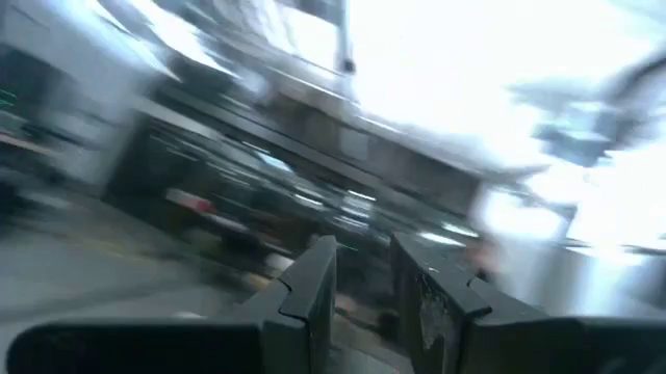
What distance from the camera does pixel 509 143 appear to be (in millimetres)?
3610

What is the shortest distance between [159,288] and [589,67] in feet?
14.002

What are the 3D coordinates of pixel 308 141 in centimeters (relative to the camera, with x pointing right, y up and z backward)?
(-34.1, 62.1, -432.5)

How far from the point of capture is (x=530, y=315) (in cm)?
5.6

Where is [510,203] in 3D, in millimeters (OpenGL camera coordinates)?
(2094, -154, -4011)

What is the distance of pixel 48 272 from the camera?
2804mm

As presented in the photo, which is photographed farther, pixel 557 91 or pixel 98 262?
pixel 98 262

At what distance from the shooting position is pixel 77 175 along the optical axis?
3.731 meters

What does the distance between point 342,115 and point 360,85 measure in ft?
2.332

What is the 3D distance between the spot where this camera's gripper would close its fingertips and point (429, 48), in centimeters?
310.1

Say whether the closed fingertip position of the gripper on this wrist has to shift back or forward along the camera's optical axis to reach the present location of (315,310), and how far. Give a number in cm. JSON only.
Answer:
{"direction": "back", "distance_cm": 4.5}

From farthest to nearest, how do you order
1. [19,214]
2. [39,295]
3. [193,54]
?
[193,54]
[19,214]
[39,295]

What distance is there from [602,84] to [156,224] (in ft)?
15.957

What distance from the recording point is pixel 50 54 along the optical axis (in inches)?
131.98

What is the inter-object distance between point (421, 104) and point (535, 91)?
104.3cm

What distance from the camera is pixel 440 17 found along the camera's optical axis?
8.384ft

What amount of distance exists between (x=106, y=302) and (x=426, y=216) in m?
3.398

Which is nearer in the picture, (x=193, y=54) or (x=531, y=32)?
(x=531, y=32)

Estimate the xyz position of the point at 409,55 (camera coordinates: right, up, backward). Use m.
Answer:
(0.664, 1.206, -3.006)

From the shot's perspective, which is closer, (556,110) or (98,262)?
(556,110)

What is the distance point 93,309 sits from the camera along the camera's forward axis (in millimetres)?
2608

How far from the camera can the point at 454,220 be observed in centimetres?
410.8

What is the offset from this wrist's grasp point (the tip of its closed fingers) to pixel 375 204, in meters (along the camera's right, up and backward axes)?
(0.494, -0.156, -4.160)

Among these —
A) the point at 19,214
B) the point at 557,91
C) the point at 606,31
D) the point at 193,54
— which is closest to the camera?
the point at 606,31

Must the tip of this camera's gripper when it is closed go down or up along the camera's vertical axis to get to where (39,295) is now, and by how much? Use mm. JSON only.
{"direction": "down", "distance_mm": 765}

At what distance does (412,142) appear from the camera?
4.221 meters

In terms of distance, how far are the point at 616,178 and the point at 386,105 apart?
2.421m
